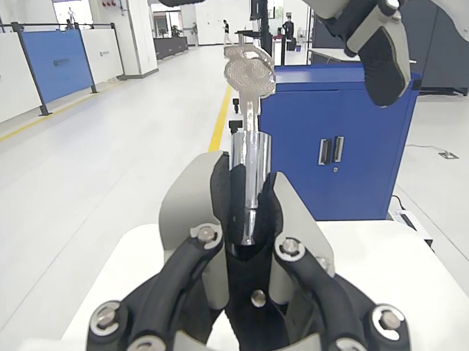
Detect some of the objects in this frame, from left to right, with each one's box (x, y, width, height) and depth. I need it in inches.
- blue partition panel: [22, 29, 71, 74]; 151.4 in
- white partition panel: [81, 28, 43, 55]; 190.4 in
- blue metal cabinet: [261, 62, 159, 159]; 43.5 in
- white power strip: [388, 209, 45, 38]; 57.0 in

